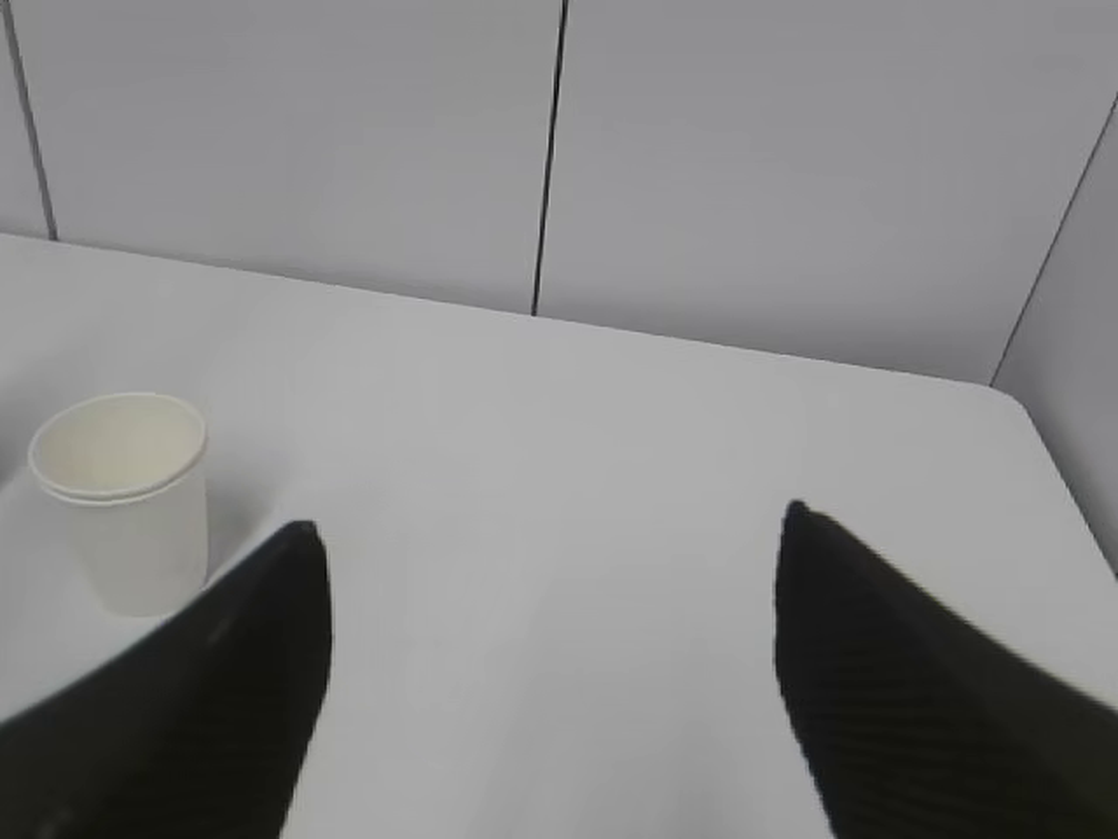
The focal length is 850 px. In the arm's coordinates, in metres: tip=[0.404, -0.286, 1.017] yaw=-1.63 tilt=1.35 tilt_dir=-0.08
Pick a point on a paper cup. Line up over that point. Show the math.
Paper cup: at (117, 455)
Where the gripper would land: below the picture
Gap right in the picture: about -0.184 m
Gap up in the picture: about 0.239 m
Picture right, in the arm's axes = (cos(yaw), sin(yaw)) = (cos(-1.63), sin(-1.63)) = (-0.059, -0.998)
Picture up, in the arm's axes = (-sin(yaw), cos(yaw)) = (0.998, -0.059)
Move = gap right * picture right + gap up * picture up = -0.184 * (-0.059, -0.998) + 0.239 * (0.998, -0.059) = (0.249, 0.170) m
Goal = tip + move = (0.404, -0.286) + (0.249, 0.170) = (0.653, -0.116) m
Length of the move = sqrt(0.249^2 + 0.170^2) = 0.301 m
Lined up already (within 0.02 m)? 0.301 >= 0.02, so no
